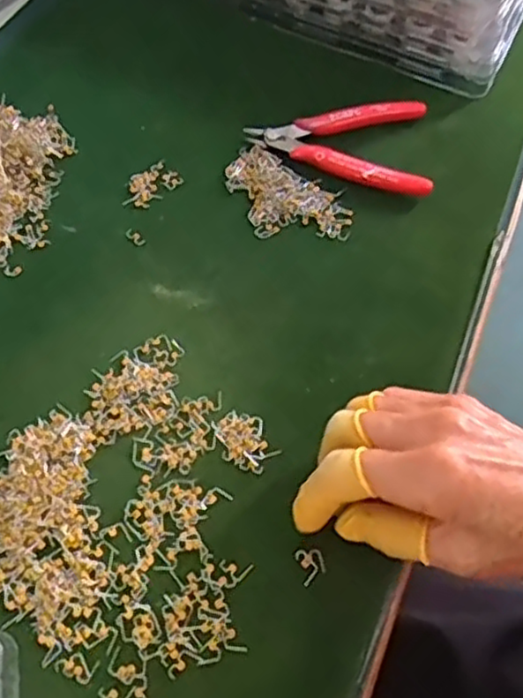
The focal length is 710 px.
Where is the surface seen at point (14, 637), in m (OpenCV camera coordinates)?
(-0.108, 0.125, 0.324)

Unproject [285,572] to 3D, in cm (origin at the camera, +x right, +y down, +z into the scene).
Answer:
(1.1, 10.3, 34.3)

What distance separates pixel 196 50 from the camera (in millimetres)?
499

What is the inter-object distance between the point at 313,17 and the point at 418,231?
0.202m

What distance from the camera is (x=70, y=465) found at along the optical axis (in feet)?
1.172

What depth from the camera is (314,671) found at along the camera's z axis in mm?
328

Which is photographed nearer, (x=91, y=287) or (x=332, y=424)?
(x=332, y=424)

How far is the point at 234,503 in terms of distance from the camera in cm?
35.5

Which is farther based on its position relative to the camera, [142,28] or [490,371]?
[490,371]

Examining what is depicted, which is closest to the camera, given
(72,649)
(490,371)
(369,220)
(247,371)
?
(72,649)

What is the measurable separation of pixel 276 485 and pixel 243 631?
0.067m

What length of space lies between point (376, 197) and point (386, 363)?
0.120 m

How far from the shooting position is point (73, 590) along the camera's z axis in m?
0.333

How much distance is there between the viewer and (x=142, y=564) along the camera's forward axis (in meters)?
0.341

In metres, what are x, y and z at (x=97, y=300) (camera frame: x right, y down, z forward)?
(-0.095, -0.028, 0.406)

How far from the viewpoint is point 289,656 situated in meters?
0.330

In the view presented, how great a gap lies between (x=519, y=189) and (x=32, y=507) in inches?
13.87

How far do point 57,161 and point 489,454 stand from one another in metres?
0.316

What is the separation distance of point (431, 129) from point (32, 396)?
317 mm

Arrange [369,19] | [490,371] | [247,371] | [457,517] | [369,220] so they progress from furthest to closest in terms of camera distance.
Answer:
[490,371] → [369,19] → [369,220] → [247,371] → [457,517]

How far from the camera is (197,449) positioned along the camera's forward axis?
36.7 centimetres

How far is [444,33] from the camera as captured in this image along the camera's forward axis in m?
0.478

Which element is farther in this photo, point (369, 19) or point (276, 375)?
point (369, 19)
